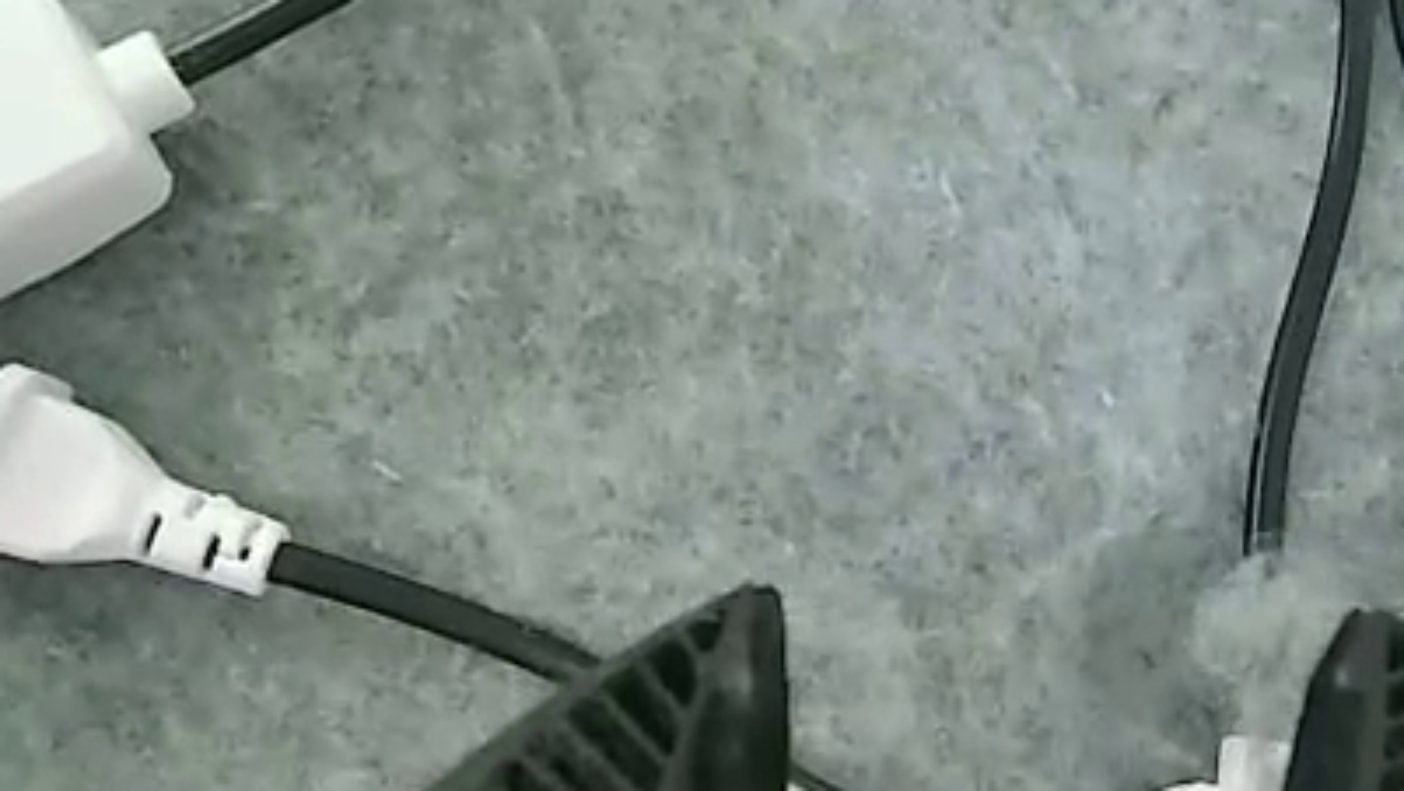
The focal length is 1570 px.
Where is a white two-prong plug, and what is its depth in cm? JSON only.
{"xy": [50, 484], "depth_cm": 19.0}
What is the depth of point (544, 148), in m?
0.22
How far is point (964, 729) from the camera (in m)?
0.21
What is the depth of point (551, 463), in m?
0.21
